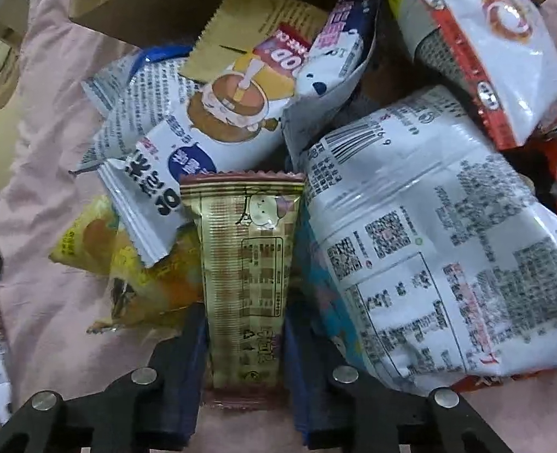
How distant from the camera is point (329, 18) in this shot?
0.09m

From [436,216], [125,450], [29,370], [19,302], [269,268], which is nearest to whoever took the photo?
[125,450]

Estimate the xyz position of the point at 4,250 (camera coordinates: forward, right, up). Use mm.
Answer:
(210, -225, -20)

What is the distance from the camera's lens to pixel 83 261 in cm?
11.8

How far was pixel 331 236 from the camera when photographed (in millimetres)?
85

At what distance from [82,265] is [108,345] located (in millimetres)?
65

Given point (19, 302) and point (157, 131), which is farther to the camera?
point (19, 302)

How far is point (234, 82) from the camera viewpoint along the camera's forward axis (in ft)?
0.33

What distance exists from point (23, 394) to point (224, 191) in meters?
0.23

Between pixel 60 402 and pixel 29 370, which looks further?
pixel 29 370

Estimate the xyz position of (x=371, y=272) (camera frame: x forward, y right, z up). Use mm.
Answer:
(79, 23, -11)

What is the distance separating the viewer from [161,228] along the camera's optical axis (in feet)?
0.33

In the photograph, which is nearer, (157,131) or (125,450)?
(125,450)

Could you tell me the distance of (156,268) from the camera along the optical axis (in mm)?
104

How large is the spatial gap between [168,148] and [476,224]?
0.291 ft

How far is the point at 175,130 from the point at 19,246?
0.20 meters

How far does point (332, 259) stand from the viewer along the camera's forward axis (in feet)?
0.28

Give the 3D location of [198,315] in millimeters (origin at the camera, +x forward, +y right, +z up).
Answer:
(99, -24, -27)

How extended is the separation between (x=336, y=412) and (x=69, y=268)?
200 millimetres

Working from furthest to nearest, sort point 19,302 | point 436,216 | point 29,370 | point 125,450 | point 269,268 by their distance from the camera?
point 19,302 → point 29,370 → point 269,268 → point 436,216 → point 125,450

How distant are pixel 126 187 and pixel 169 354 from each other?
0.06 m

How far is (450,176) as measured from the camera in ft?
0.23

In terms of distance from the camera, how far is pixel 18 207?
21.7cm
